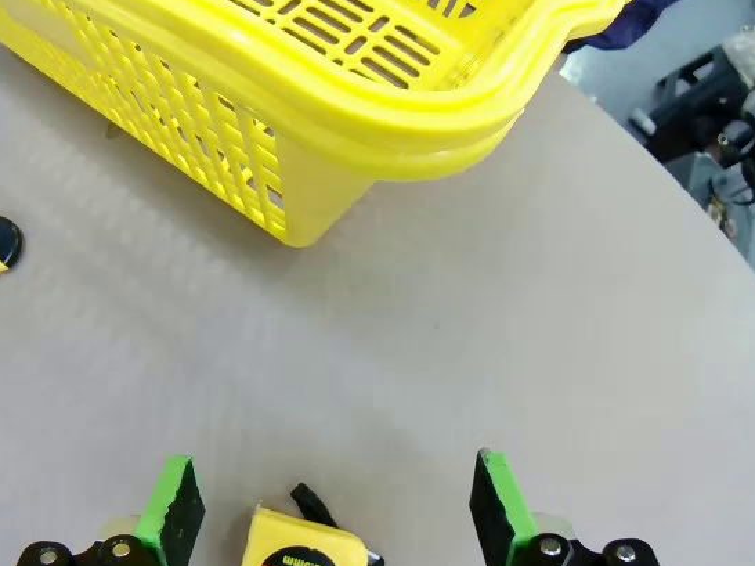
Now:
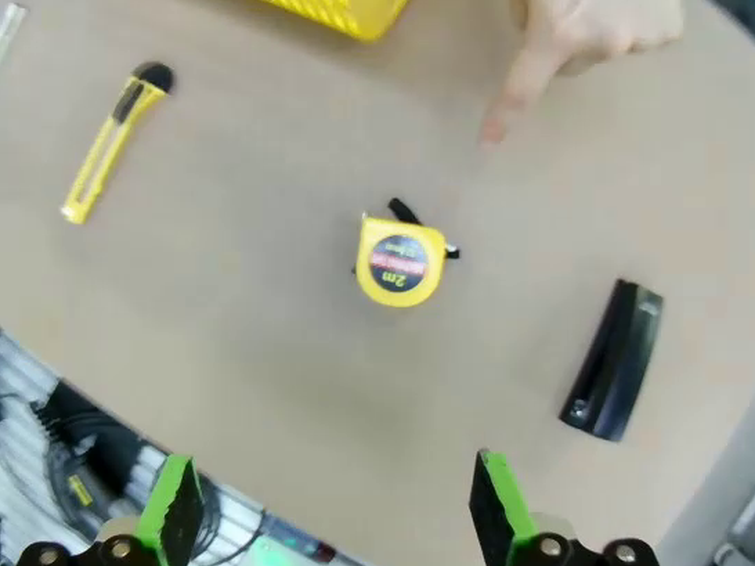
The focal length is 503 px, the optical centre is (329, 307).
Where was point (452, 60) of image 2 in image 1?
[406, 287]
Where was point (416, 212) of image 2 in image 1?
[329, 505]
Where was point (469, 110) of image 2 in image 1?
[420, 362]
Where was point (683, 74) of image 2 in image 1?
[680, 309]
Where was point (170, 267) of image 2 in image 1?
out of view
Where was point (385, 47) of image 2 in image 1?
[315, 257]
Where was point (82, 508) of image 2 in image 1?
out of view
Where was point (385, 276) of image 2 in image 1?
out of view
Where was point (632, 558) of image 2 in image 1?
on the gripper
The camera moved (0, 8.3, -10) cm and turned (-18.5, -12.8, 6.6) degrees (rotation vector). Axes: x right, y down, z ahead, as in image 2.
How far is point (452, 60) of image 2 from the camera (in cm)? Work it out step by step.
Match in image 1: (406, 287)
Lens distortion: too large to triangulate
Depth by eye: about 33.7 cm
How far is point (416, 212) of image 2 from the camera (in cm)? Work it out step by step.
Match in image 1: (329, 505)
Lens distortion: too large to triangulate
Depth by eye: about 35.3 cm
